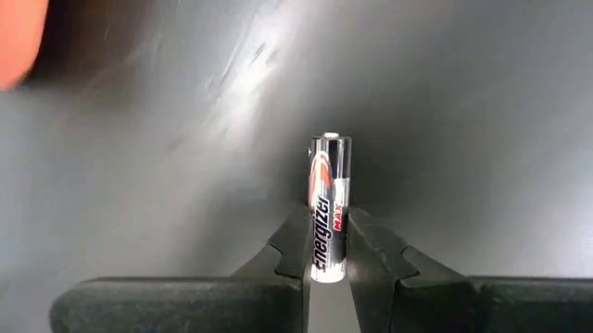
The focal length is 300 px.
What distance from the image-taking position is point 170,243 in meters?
0.126

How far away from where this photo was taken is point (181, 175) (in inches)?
4.82

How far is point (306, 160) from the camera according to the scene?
0.120 meters

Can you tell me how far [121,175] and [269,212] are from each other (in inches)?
2.46

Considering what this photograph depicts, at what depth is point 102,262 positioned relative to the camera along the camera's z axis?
128 millimetres

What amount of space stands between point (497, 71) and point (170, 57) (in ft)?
0.418

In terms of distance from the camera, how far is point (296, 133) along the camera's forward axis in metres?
0.120

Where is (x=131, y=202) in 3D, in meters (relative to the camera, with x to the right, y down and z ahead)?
(-0.070, 0.014, 0.124)

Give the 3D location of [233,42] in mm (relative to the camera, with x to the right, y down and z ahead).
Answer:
(-25, -49, 115)

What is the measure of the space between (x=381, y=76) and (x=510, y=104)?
5.3cm

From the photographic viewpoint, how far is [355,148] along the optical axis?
0.119 metres

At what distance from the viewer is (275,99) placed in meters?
0.118

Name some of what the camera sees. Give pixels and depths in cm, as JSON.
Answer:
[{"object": "silver battery", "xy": [330, 203], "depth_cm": 9.8}]

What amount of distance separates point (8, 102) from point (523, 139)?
207 mm

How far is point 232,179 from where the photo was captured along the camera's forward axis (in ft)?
0.401
